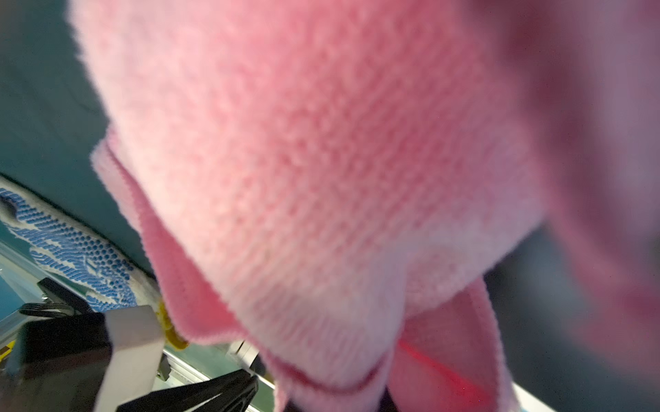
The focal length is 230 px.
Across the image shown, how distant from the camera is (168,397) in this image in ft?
0.452

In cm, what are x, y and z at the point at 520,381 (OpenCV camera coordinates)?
(7.6, 6.6, 9.0)

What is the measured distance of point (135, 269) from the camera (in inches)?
6.93

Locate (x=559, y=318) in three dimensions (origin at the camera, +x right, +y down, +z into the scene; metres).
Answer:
(0.073, 0.034, 0.073)

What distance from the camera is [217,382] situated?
0.161 metres

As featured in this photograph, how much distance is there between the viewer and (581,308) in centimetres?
6.8

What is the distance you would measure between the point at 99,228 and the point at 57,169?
4.4cm

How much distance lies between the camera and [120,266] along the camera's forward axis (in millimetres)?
175

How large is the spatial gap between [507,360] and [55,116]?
0.228 m

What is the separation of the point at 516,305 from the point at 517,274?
13 mm

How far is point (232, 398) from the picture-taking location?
156 mm

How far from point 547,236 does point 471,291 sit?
25 millimetres

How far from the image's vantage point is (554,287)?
0.225ft

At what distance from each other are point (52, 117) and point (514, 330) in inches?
8.80

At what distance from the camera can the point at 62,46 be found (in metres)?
0.092

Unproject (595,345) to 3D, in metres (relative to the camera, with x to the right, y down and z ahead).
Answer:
(0.084, 0.042, 0.073)

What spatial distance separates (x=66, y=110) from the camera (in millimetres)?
110
